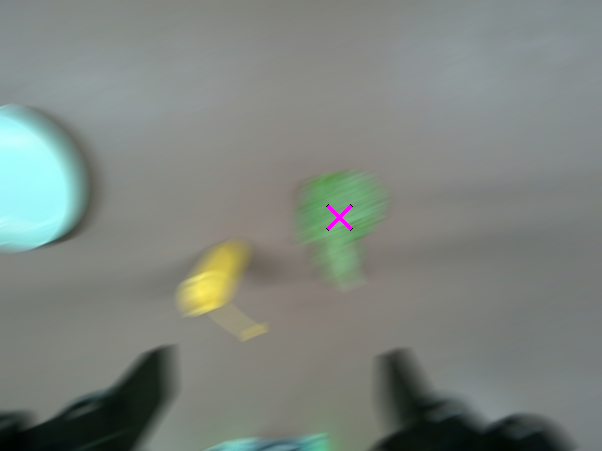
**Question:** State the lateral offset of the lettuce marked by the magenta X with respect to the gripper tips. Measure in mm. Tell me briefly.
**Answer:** Roughly 66 mm to the right.

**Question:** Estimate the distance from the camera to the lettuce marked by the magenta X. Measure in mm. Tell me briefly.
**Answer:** About 524 mm from the camera.

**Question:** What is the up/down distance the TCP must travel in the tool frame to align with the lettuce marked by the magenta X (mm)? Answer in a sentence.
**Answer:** Offset is 31 mm up.

